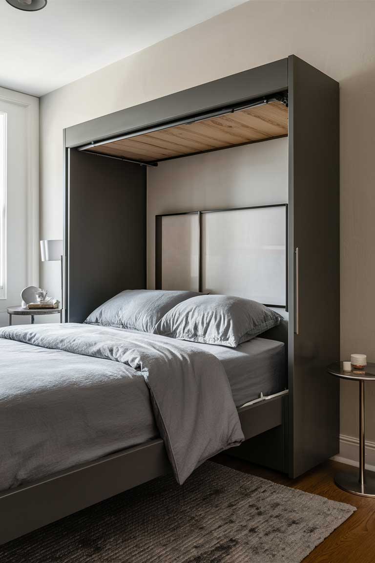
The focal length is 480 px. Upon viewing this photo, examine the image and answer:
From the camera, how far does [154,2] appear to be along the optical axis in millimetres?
3086

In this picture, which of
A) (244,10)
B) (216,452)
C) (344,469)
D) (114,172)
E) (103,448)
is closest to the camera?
(103,448)

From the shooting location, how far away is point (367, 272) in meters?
2.61

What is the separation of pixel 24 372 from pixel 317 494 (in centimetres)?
150

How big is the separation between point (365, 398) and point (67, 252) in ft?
7.49

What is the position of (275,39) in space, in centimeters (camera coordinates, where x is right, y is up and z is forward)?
(55, 151, 298)

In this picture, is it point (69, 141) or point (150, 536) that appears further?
point (69, 141)

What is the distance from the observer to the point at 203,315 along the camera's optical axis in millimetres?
2754

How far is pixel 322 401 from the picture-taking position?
260 centimetres

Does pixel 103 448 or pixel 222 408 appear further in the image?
pixel 222 408

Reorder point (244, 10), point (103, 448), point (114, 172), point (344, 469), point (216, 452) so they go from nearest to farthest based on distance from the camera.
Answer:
point (103, 448) → point (216, 452) → point (344, 469) → point (244, 10) → point (114, 172)

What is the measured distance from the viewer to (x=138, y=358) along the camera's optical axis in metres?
2.02

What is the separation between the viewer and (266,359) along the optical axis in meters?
2.52

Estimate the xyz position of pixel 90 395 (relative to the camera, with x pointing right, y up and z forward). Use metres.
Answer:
(-0.36, -0.42, 1.76)

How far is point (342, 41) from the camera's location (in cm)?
267

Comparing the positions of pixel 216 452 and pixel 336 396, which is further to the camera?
pixel 336 396

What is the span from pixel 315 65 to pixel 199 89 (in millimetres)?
714

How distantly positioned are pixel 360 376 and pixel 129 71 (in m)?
3.02

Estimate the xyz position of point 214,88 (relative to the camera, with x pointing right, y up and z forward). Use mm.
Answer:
(149, 1056, 2611)

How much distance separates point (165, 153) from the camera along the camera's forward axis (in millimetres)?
3682

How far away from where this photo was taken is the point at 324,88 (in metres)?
2.55

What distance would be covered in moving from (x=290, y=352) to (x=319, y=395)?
0.38m

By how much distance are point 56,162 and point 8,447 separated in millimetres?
3575
